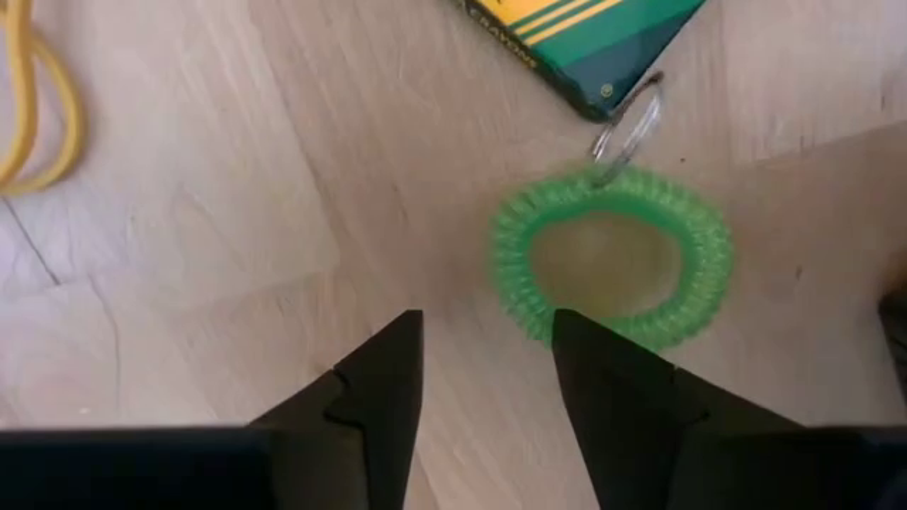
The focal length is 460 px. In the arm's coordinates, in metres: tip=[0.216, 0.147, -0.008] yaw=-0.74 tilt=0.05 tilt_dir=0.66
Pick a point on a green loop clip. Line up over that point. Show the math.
Green loop clip: pixel (611, 255)
Spot straight below the gripper: (493, 317)
Gap right in the picture ≈ 0.028 m
Gap up in the picture ≈ 0.016 m
Picture right, in the arm's axes = (cos(yaw), sin(yaw)) = (cos(-0.74), sin(-0.74)) = (0.738, -0.674)
Picture up, in the arm's axes = (-sin(yaw), cos(yaw)) = (0.674, 0.738)
Move = gap right × picture right + gap up × picture up = 0.028 × (0.738, -0.674) + 0.016 × (0.674, 0.738) = (0.031, -0.007) m
Goal = tip + move = (0.216, 0.147) + (0.031, -0.007) = (0.247, 0.140) m
Distance to move = √(0.031² + (-0.007)²) = 0.032 m
Lined up already (within 0.02 m)? 0.032 ≥ 0.02, so no
